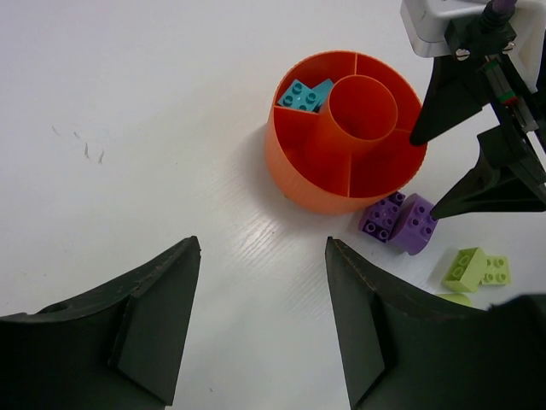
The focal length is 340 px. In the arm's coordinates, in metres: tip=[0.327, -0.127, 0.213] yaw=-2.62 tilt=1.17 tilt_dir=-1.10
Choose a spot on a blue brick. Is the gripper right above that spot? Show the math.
Blue brick: pixel (299, 97)
Spot straight below the gripper: (245, 281)
Error right in the picture ≈ 0.043 m
Error up in the picture ≈ 0.159 m
Picture right, in the arm's axes = (cos(yaw), sin(yaw)) = (cos(-2.62), sin(-2.62)) = (-0.867, -0.498)
Picture up, in the arm's axes = (-sin(yaw), cos(yaw)) = (0.498, -0.867)
Move = error right · picture right + error up · picture up = 0.043 · (-0.867, -0.498) + 0.159 · (0.498, -0.867) = (0.042, -0.159) m
Target = tip + move = (0.327, -0.127) + (0.042, -0.159) = (0.369, -0.286) m
Length of the move = √(0.042² + (-0.159)²) = 0.164 m
Lined up (within 0.02 m)? 0.164 ≥ 0.02, so no
